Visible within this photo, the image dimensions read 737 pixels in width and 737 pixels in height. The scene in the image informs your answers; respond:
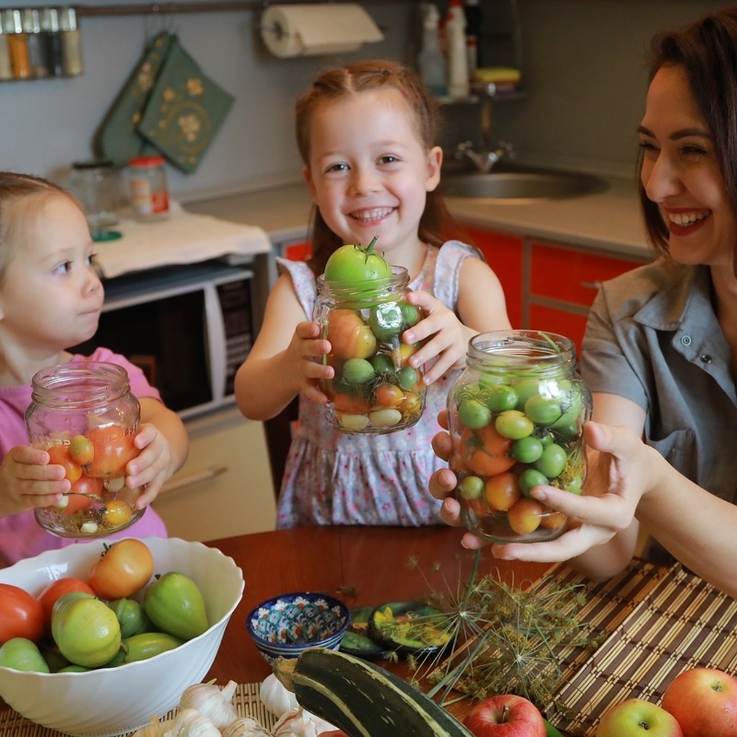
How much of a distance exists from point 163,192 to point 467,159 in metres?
1.27

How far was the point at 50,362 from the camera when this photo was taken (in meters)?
1.46

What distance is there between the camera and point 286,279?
1564mm

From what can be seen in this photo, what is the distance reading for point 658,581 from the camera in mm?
1191

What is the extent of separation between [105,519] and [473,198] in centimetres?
248

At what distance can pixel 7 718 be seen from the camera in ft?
3.28

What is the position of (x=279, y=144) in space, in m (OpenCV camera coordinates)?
(-0.32, -0.80, 3.31)

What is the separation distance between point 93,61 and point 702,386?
7.16ft

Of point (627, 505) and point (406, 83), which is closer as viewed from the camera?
point (627, 505)

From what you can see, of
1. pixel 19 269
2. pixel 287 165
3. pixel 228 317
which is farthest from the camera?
pixel 287 165

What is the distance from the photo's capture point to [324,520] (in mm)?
1590

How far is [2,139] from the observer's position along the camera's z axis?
2.71 meters

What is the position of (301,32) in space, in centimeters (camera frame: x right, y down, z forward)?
(-21, -106, 291)

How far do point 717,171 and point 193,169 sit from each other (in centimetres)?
220

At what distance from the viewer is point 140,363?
7.95ft

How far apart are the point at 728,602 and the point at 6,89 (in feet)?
7.93

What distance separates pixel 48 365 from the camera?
4.79 feet

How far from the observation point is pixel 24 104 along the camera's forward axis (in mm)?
2736

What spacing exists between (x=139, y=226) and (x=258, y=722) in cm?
203

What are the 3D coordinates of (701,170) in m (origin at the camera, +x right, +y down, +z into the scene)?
(0.44, -0.26, 1.22)

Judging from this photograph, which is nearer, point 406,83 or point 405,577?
point 405,577

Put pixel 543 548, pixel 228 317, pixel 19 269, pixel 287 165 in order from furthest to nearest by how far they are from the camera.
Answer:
pixel 287 165 → pixel 228 317 → pixel 19 269 → pixel 543 548

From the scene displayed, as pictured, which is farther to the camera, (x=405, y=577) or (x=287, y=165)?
(x=287, y=165)
